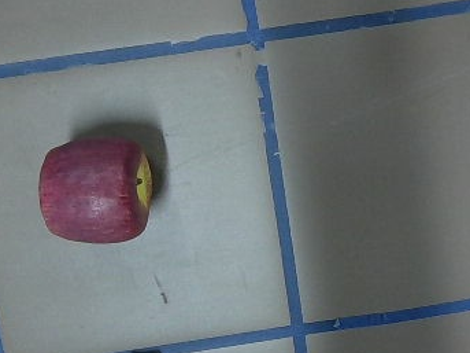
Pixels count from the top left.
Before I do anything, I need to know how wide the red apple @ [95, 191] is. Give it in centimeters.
7.7

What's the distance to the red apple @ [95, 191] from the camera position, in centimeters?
42.3

